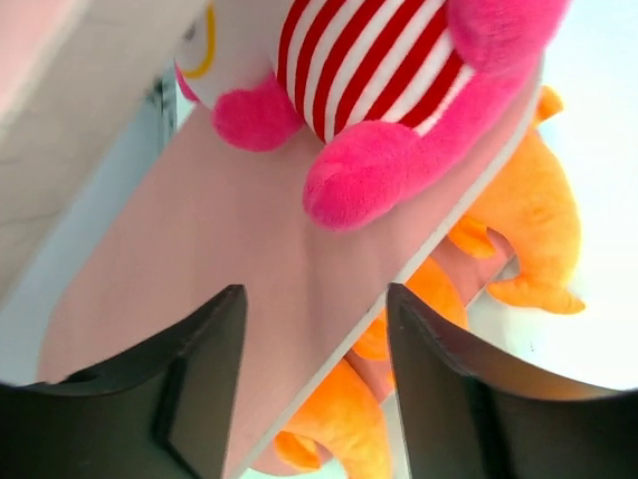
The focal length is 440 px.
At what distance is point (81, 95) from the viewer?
0.062 metres

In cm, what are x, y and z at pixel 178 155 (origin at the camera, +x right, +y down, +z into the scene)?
(-9.2, -5.5, 28.4)

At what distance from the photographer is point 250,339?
0.744 ft

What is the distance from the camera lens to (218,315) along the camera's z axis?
4.43 inches

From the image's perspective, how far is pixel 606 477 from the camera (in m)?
0.042

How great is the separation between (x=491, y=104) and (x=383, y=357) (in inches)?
8.49

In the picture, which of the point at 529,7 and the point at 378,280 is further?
the point at 378,280

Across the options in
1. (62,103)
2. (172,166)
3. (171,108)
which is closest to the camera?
(62,103)

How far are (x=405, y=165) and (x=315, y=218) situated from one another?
0.122 feet

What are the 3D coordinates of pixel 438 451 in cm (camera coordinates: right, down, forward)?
(2.4, 4.2, 8.7)

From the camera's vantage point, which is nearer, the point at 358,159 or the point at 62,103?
the point at 62,103

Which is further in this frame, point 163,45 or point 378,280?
point 378,280

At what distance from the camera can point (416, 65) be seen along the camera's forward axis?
151 mm

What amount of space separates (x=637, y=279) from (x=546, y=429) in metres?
0.337

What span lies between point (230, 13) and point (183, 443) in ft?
0.552

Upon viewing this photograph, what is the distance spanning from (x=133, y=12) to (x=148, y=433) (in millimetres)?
62

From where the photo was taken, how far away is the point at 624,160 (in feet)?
1.107

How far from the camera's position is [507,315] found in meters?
0.350

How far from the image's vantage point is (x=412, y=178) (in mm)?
160

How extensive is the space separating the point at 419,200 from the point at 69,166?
15.9 cm

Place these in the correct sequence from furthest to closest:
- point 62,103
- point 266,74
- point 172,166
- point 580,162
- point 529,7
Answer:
point 580,162 → point 172,166 → point 266,74 → point 529,7 → point 62,103

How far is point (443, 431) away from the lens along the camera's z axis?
8.4 cm

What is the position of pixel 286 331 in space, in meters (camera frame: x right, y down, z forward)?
(-0.016, 0.046, 0.219)
